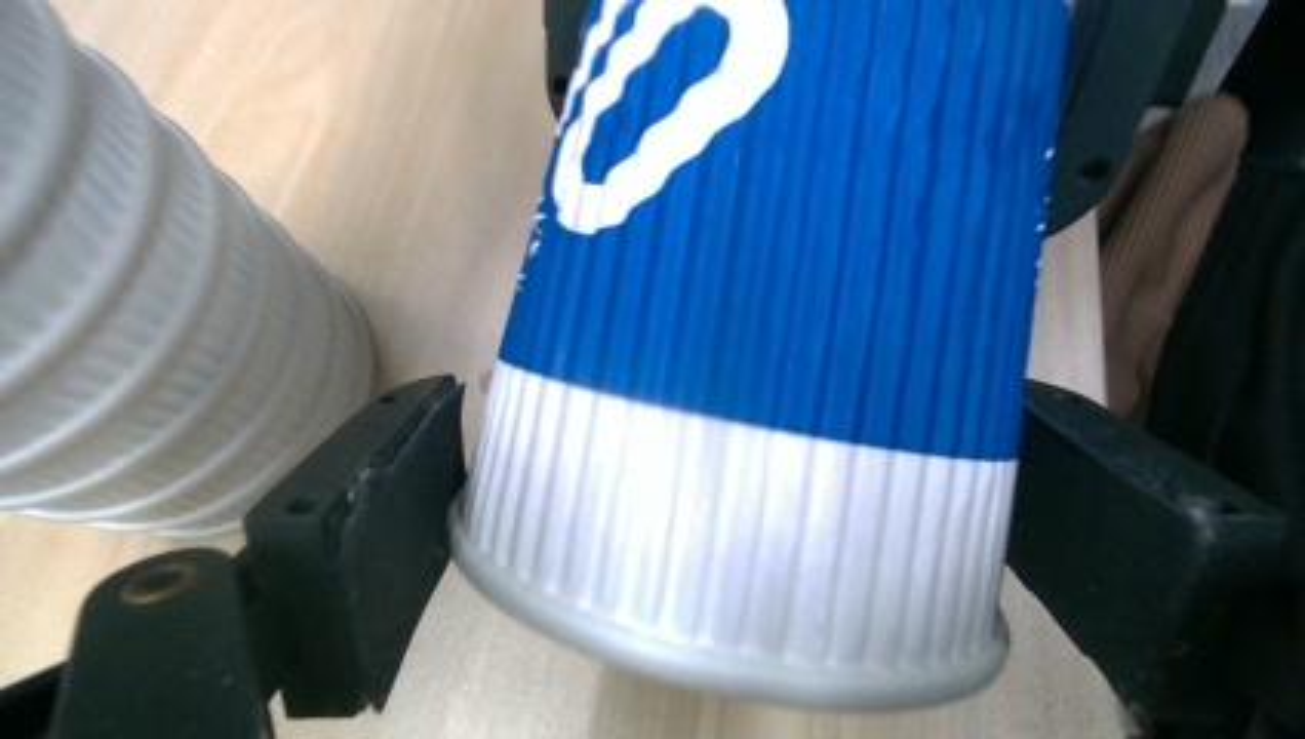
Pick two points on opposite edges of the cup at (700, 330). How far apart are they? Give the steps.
Actual span ≈ 5.1 cm
Opposite edges: (513, 312), (1027, 362)
Span in pixels = √((1027 - 513)² + (362 - 312)²) = 516 px
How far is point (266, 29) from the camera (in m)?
0.22
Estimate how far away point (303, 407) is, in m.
0.15
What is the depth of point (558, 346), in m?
0.06
